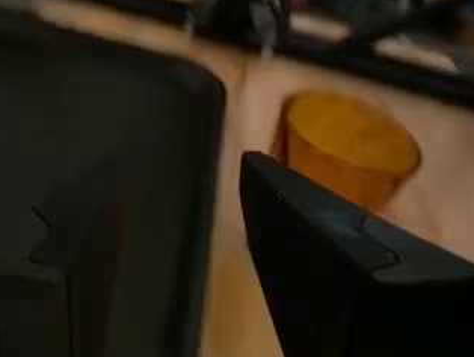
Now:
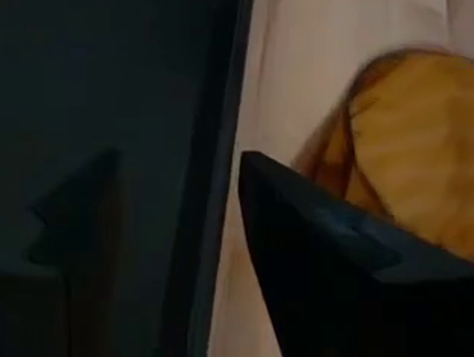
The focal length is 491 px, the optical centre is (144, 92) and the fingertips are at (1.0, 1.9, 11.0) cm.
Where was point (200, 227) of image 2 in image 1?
[196, 233]
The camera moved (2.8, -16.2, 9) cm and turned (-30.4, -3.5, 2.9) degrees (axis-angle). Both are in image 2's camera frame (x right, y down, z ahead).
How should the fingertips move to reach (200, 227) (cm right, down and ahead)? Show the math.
Same point in image 1: (196, 233)
Lens distortion: small
Corrected for the turn = (196, 233) rotated by (30.4, 3.5, -2.9) degrees = (227, -37)
Disparity in y = -37 - 227 = -264 px
Pixels from centre = -37 - 92 = -129 px
Depth = (focal length * move down - pixels from centre * move ahead) / disparity = (491 * (-16.2) - (-129) * 9) / (-264) = (-7954.2 - (-1161)) / (-264) = -6793.2 / (-264) = 25.7 cm
Right of the camera = (x - centre x) * depth / focal length = (200 - 144) * 25.7 / 491 = 2.9 cm
Down from the camera = (y - centre y) * depth / focal length = (227 - 92) * 25.7 / 491 = 7.1 cm
From the fingertips = (right, down, depth) - fingertips = (2.9, 7.1, 25.7) - (1.0, 1.9, 11.0) = (1.9, 5.2, 14.7) cm
Between the fingers? no
